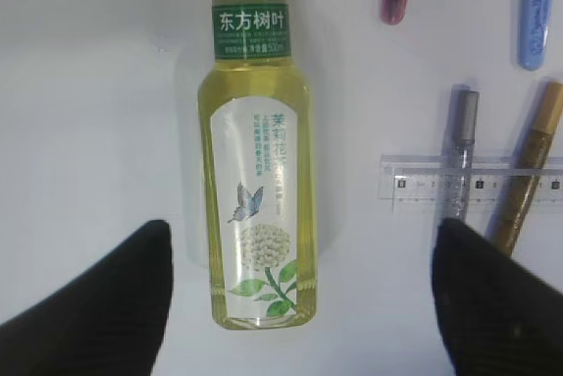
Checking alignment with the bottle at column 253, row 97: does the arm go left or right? Left.
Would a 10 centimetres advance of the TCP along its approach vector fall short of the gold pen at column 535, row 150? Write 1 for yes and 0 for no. 1
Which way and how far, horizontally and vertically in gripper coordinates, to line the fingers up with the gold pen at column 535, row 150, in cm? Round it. Right: 15 centimetres, down: 5 centimetres.
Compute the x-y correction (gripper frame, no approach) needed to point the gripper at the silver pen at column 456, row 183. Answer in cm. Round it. Right: 10 centimetres, down: 7 centimetres.
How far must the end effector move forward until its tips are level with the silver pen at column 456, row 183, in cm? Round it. 18 centimetres.
